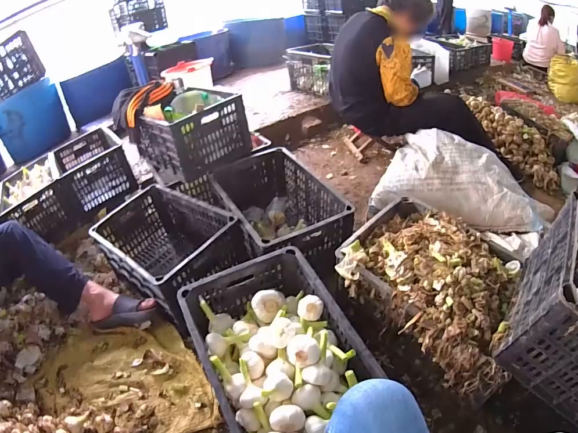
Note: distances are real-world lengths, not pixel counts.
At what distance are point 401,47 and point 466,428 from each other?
135.6 cm

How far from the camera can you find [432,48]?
2524 mm

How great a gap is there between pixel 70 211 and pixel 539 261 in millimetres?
1594

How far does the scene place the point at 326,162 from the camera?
5.584 ft

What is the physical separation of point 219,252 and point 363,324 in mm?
428

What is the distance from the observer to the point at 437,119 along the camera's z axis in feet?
5.076

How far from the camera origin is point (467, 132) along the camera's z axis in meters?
1.639

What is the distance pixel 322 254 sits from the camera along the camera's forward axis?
1007 millimetres

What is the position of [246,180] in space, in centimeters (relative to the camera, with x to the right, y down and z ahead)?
(-15.1, -13.0, 128.8)

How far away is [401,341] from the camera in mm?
755

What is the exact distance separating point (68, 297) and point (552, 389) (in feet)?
4.416

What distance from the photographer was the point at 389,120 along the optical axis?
148.7cm

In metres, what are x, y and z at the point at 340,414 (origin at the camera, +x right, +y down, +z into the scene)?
(0.081, 0.278, 0.449)

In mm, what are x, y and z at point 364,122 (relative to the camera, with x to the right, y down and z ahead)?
(337, -416, 1516)

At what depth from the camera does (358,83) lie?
57.08 inches

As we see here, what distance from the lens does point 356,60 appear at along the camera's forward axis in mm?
1420
